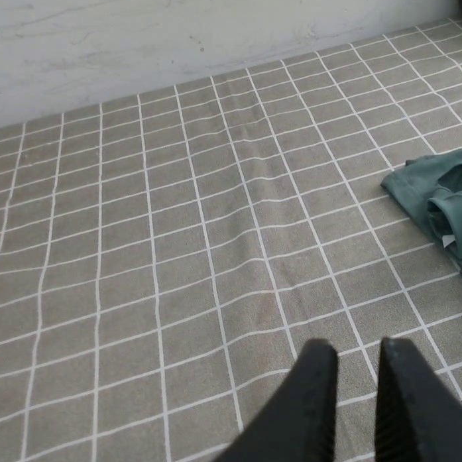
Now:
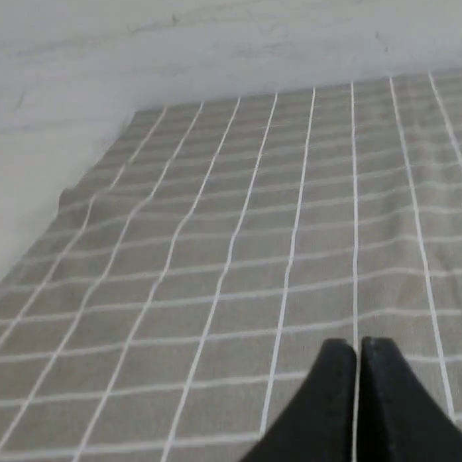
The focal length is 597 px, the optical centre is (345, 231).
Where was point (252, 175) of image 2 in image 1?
[99, 210]
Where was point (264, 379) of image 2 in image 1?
[160, 416]
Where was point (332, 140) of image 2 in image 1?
[169, 158]
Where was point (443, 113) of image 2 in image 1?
[266, 118]
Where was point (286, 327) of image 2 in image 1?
[167, 365]
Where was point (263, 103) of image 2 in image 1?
[89, 118]
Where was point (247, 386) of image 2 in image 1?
[147, 426]
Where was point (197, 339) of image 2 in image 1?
[90, 392]
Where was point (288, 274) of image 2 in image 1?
[157, 312]
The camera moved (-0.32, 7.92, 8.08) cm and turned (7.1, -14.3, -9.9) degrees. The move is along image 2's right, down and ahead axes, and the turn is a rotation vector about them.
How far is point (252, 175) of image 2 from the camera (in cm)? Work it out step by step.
Match in image 1: (99, 210)
Lens distortion: small
Without the rotation = (99, 210) rotated by (-7.1, 14.3, 9.9) degrees = (260, 256)
Parallax in y = 256 - 175 = 81 px
Pixels from centre = 256 - 231 = 25 px
Depth = (focal length · move down - pixels from centre · move ahead) / parallax = (597 · 7.92 - 25 · 8.08) / 81 = (4728.24 - 202) / 81 = 4526.24 / 81 = 55.9 cm
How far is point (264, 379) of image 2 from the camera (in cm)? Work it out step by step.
Match in image 1: (160, 416)
Lens distortion: small
Without the rotation = (160, 416) rotated by (-7.1, 14.3, 9.9) degrees = (275, 466)
Parallax in y = 466 - 379 = 87 px
Pixels from centre = 466 - 231 = 235 px
Depth = (focal length · move down - pixels from centre · move ahead) / parallax = (597 · 7.92 - 235 · 8.08) / 87 = (4728.24 - 1898.8) / 87 = 2829.44 / 87 = 32.5 cm
